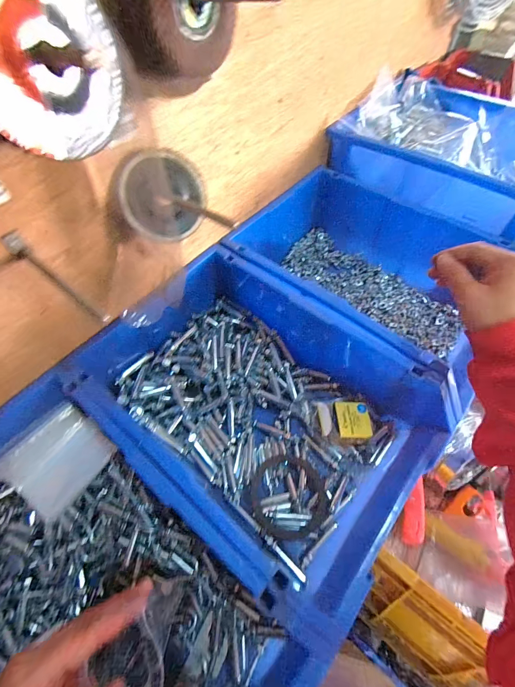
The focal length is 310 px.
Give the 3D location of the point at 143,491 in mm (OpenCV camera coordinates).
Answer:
(-150, 194, 405)

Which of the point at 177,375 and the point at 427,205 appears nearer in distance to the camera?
the point at 177,375

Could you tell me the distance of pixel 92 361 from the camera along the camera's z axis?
1.302 ft

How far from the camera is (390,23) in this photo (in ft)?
1.853

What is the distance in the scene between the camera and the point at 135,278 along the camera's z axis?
1.343ft

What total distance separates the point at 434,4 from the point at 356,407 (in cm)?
82.5

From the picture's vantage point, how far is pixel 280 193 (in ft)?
1.882

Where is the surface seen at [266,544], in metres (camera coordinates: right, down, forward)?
(0.012, 0.263, 0.403)

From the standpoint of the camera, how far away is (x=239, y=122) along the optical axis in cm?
42.1

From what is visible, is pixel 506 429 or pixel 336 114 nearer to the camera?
pixel 506 429

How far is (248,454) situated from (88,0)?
484 mm

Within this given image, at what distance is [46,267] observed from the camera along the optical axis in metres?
0.327

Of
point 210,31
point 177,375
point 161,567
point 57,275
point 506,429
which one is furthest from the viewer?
point 177,375

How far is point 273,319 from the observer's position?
0.529m

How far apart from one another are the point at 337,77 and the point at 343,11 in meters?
0.078

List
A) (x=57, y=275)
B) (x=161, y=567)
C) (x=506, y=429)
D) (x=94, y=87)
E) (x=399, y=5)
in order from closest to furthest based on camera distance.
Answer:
(x=94, y=87)
(x=506, y=429)
(x=57, y=275)
(x=161, y=567)
(x=399, y=5)

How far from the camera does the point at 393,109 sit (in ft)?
2.031

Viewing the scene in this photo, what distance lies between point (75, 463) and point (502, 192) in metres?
0.735

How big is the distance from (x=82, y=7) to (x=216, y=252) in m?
0.327

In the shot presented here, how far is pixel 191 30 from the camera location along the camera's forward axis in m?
0.255

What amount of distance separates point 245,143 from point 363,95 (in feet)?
1.062

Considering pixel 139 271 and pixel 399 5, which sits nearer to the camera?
pixel 139 271

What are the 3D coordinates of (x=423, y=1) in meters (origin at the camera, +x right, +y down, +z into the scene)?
(0.322, -0.661, 0.598)
